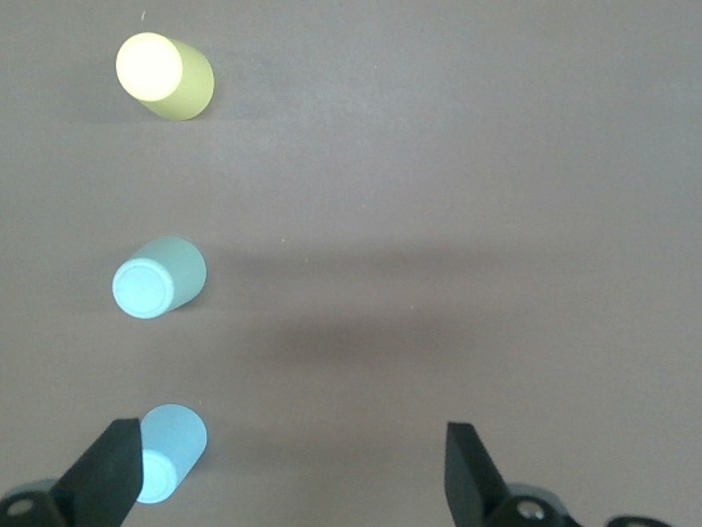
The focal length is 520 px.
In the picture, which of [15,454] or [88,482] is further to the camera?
[15,454]

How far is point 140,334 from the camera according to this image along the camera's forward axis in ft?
1.81

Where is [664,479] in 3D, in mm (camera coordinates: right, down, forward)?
(359, 247, 607)

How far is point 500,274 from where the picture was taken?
0.56 metres

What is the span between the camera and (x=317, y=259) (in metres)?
0.55

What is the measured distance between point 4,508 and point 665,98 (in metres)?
0.62

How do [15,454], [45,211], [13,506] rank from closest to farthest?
[13,506] < [45,211] < [15,454]

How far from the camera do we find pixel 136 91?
42.6 cm

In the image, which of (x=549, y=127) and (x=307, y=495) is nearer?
(x=549, y=127)

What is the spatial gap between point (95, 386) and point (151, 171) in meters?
0.25

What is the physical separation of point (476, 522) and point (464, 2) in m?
0.50

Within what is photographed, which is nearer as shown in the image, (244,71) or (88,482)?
(88,482)

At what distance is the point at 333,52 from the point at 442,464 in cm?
46.3

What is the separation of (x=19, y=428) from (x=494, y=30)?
0.67m

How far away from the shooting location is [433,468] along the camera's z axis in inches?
23.41

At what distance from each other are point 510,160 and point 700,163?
0.653ft

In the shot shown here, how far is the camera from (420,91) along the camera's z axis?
51.6cm

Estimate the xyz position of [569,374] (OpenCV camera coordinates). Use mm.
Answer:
(241, 122, 579)

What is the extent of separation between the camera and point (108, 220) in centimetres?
52.9

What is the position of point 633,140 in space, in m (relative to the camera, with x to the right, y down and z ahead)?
(0.291, -0.127, 0.534)

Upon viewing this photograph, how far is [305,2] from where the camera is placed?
49.6 centimetres

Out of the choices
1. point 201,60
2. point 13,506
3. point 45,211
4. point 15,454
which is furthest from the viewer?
point 15,454

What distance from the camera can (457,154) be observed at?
20.85 inches
